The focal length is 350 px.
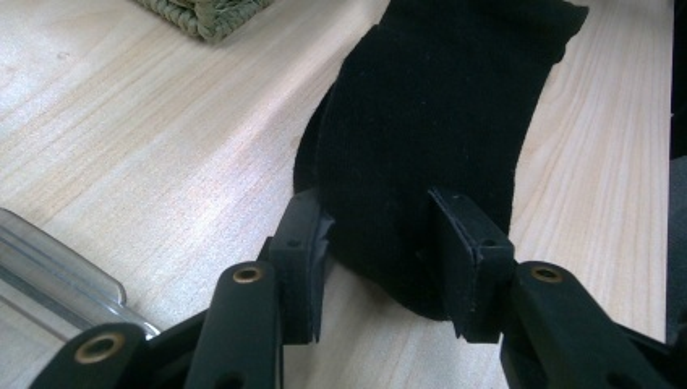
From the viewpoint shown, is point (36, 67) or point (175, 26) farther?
point (175, 26)

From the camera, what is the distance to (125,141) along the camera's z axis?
0.363 ft

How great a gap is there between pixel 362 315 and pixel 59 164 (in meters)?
0.100

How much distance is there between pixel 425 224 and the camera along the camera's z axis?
0.307 feet

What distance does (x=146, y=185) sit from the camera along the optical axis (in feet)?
0.348

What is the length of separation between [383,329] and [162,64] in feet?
0.391

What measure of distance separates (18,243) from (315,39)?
12.3 cm

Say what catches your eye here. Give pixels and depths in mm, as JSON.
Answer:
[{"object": "sock", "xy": [438, 138], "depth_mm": 106}]

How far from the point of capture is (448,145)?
103 millimetres

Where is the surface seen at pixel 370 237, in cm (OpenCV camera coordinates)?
(0.7, 1.1, 8.9)

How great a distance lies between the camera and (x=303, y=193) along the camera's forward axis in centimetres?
9.3

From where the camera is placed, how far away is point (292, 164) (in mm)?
122

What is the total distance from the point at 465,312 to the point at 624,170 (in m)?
0.146

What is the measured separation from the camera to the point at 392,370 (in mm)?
100

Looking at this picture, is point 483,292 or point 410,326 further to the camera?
point 410,326

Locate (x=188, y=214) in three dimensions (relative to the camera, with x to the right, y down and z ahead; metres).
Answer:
(-0.047, 0.006, 0.106)

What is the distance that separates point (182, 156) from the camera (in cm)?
11.3

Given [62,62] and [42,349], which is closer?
[42,349]
